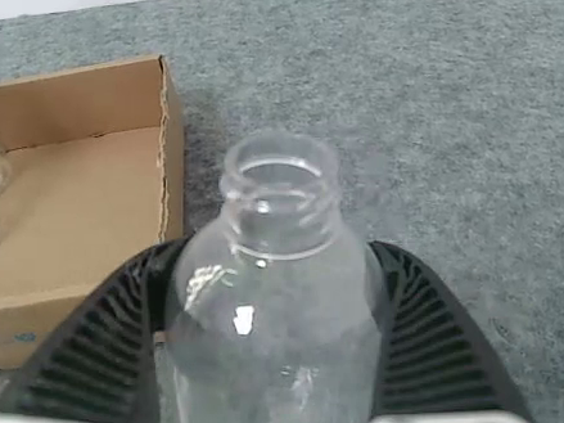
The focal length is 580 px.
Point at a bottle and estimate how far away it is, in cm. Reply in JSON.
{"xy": [274, 309], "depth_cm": 10.3}
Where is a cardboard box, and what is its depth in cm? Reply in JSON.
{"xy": [91, 142], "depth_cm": 38.8}
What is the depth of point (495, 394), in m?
0.08
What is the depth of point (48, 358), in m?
0.09
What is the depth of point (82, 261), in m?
0.32
